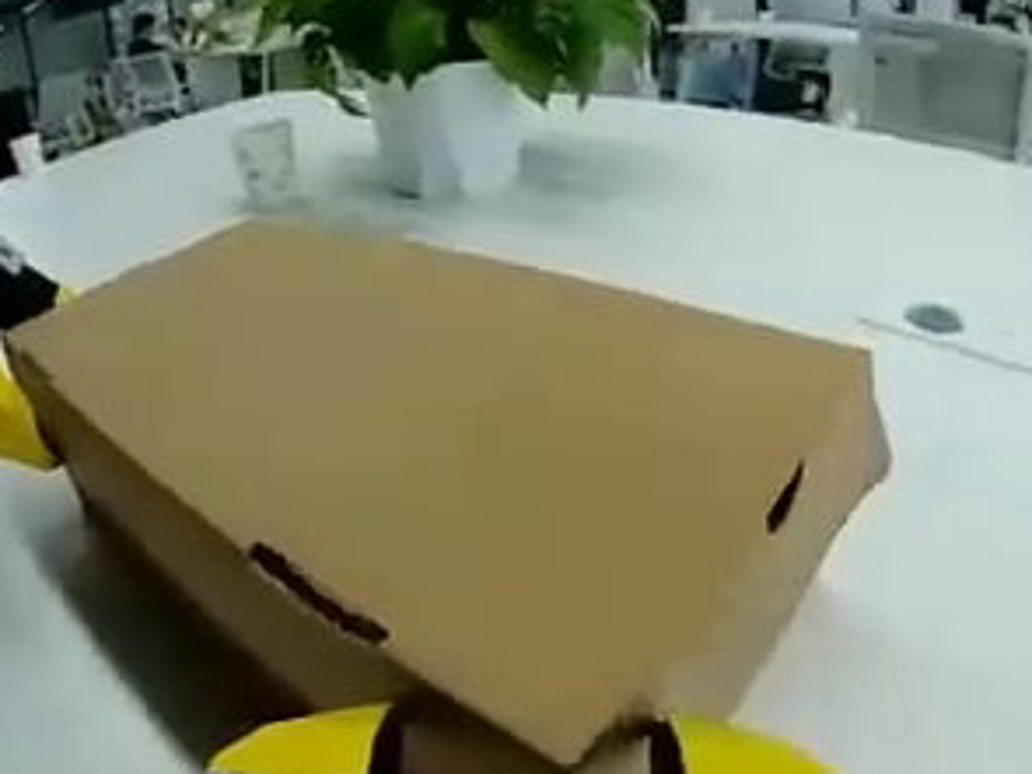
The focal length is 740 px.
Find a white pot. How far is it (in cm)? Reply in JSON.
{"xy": [449, 131], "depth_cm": 64.2}
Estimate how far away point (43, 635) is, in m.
0.231
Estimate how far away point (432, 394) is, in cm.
17.6
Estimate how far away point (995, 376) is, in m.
0.348
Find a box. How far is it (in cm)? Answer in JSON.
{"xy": [526, 506], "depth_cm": 14.1}
